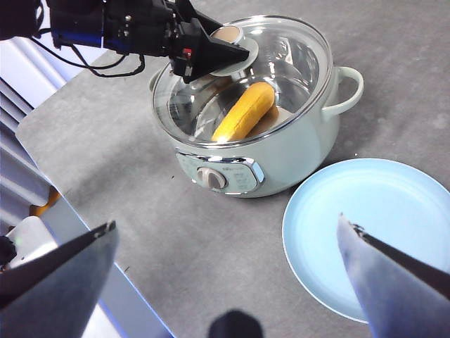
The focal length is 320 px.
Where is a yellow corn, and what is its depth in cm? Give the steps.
Location: (243, 112)
Edges: (233, 105), (255, 125)
Size in the image = √((255 - 233)² + (125 - 105)²) = 30 px
Physical size ≈ 4.2 cm
Depth = focal length · physical size / size in the image = 320 · 4.2 / 30 = 44.8 cm
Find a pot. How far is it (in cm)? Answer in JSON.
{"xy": [295, 148], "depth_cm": 38.0}
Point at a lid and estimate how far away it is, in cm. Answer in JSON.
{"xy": [289, 63], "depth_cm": 46.8}
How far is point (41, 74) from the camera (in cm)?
135.5
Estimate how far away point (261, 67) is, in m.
0.49
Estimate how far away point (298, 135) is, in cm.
36.8
